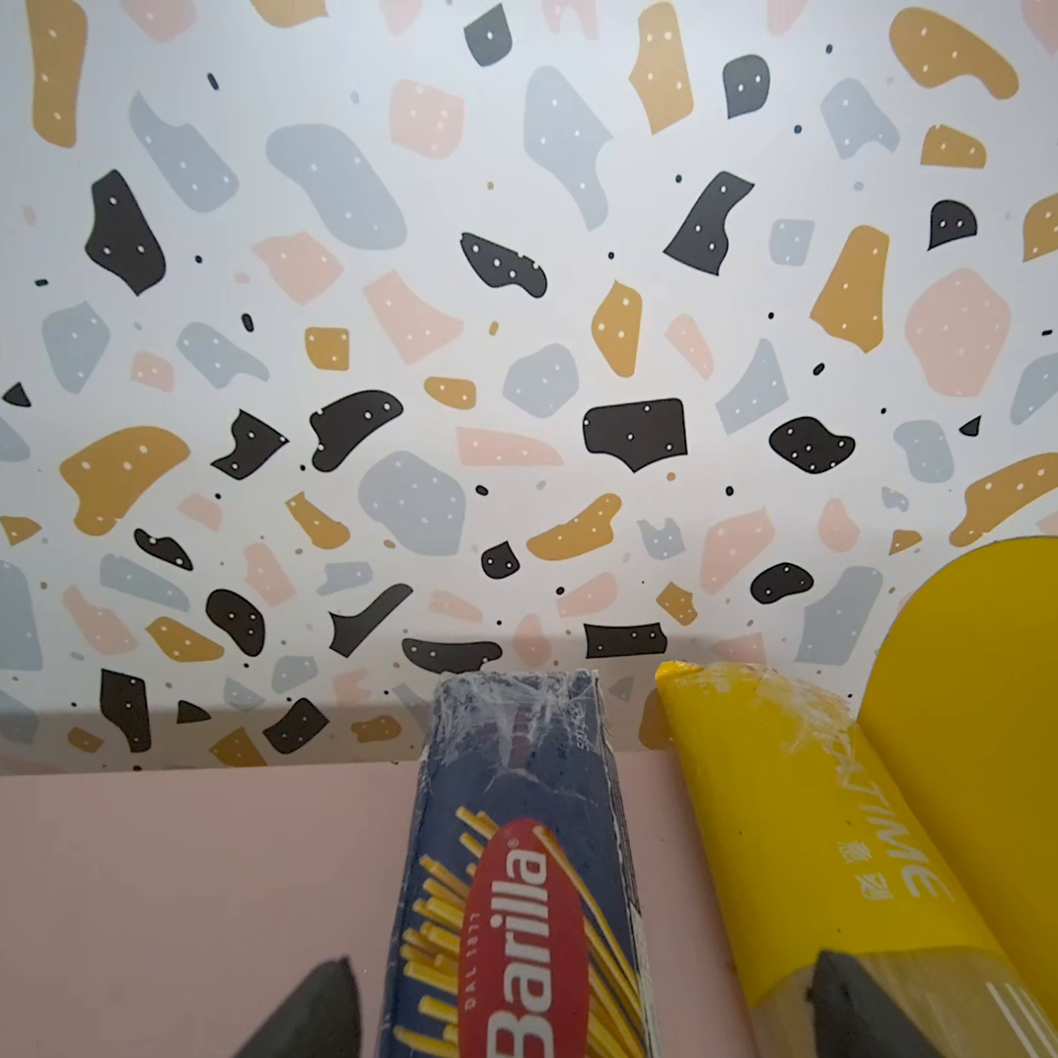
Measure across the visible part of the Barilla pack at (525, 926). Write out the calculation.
True span ≈ 6.8 cm
Opposite edges: (394, 926), (640, 926)
Span in the image = 640 − 394 = 246 px
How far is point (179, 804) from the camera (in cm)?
25.6
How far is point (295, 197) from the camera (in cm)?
29.5
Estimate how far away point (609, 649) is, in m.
0.422
